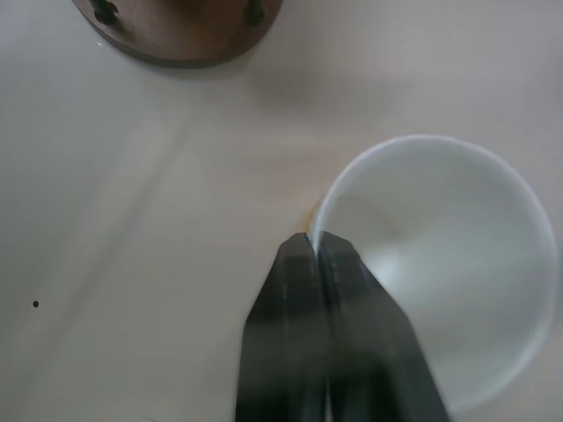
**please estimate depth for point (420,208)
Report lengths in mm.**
I'd estimate 137 millimetres.

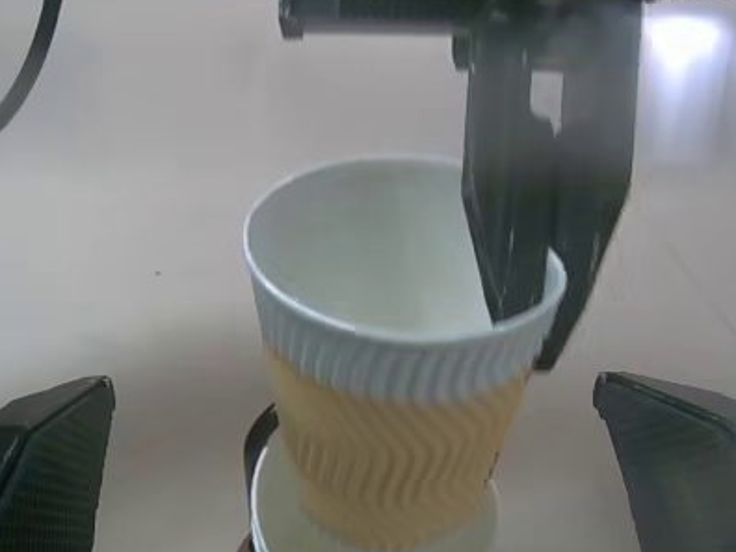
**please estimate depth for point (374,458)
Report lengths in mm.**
I'd estimate 166 millimetres.

